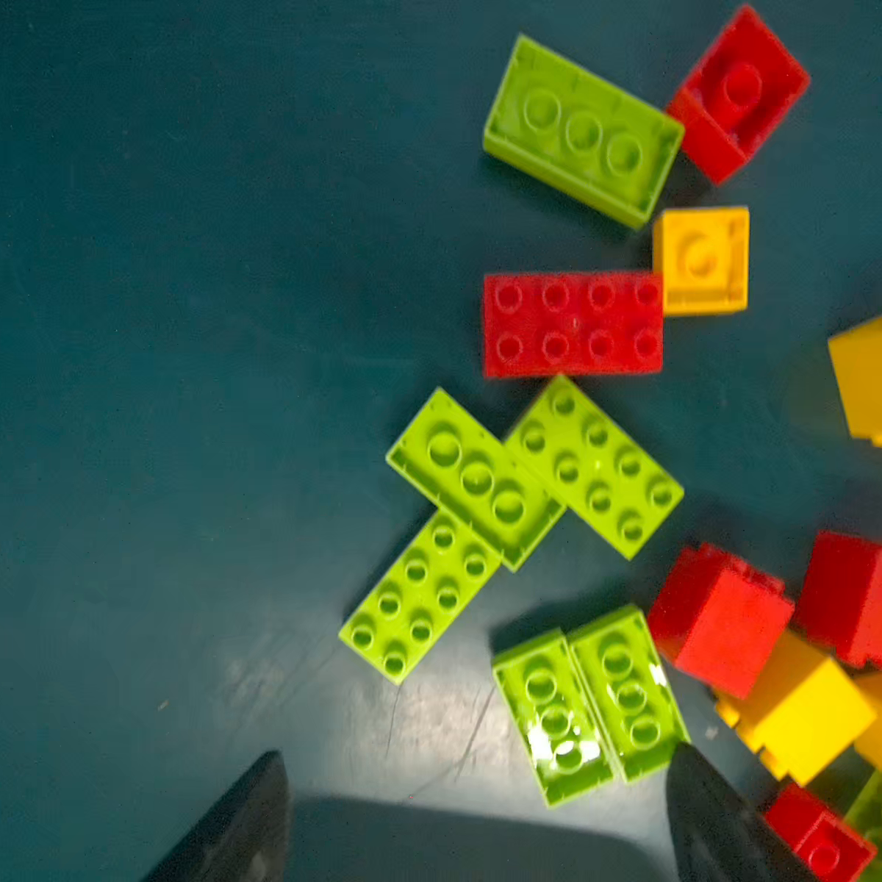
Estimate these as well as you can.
Q: Which side of the red lego at (x=741, y=90), right or left in the camera view, faces away from the green brick at (x=583, y=136)? Return JSON.
A: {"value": "right"}
Q: Suppose a toss meant for the red lego at (x=741, y=90) hit the green brick at (x=583, y=136) instead. Did it go wide to the left or right of the target, as seen by the camera? Return JSON.
A: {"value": "left"}
